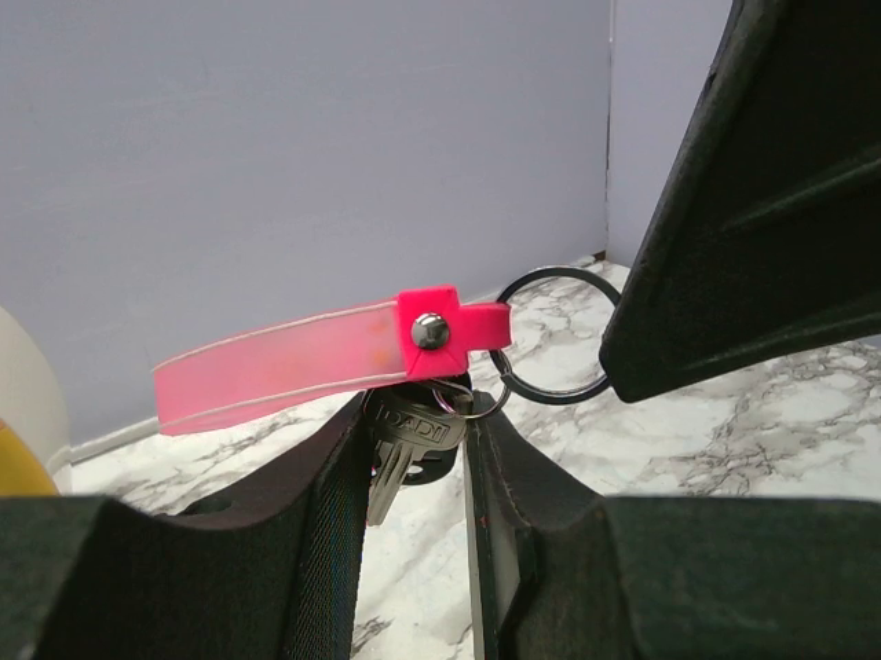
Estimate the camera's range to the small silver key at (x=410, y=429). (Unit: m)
Relative to the camera, the small silver key at (x=410, y=429) sits at a depth of 0.129 m.
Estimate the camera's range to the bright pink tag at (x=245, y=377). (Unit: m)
Relative to the camera, the bright pink tag at (x=245, y=377) sits at a depth of 0.120 m.
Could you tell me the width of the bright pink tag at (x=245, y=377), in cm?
The physical width of the bright pink tag at (x=245, y=377) comes out to 1.7 cm.
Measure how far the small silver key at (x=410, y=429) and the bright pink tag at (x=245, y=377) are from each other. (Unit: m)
As the crow flies, the small silver key at (x=410, y=429) to the bright pink tag at (x=245, y=377) is 0.040 m.
